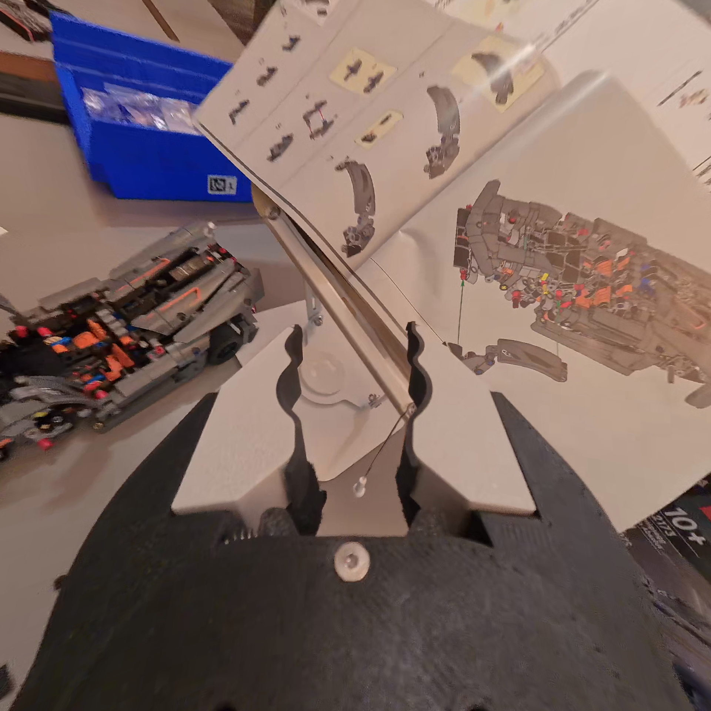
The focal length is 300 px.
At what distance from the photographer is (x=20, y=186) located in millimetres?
352

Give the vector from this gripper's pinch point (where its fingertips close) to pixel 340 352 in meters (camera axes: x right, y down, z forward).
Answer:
(-0.021, 0.010, 0.265)

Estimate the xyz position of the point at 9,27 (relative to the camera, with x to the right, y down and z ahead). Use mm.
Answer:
(-487, -462, 420)

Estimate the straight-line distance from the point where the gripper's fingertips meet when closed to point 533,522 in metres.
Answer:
0.110

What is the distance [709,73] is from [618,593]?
1.046 feet

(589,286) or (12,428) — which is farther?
(12,428)

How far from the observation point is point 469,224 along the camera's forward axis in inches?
7.62

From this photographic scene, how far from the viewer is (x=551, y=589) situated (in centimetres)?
4.7

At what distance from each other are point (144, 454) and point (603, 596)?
0.333 meters

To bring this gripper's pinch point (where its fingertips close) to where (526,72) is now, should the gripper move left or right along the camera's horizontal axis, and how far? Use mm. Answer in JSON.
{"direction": "right", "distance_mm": 113}

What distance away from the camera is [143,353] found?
28.0cm

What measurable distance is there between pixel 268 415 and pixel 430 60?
0.280 m

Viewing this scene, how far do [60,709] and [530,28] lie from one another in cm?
37.3

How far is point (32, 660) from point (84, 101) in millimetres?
618

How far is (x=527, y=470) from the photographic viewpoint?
69 millimetres

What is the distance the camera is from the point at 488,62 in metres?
0.203

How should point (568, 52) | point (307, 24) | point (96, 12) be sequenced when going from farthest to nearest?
point (96, 12) → point (307, 24) → point (568, 52)

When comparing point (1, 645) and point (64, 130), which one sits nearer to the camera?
point (1, 645)

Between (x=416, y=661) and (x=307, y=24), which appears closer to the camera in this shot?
(x=416, y=661)

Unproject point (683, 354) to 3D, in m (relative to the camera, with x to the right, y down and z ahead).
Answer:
(0.196, 0.000, 0.178)

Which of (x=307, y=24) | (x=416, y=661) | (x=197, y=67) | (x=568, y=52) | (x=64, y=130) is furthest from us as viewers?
(x=197, y=67)

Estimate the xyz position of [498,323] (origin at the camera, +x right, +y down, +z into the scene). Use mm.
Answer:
(92, -20, 192)

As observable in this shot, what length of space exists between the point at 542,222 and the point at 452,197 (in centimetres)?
5.8

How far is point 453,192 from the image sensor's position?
0.649 ft

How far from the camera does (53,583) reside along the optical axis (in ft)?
0.715

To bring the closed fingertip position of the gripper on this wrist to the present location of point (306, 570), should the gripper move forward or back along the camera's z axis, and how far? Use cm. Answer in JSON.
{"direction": "back", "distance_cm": 10.4}

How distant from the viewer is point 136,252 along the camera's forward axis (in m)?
0.372
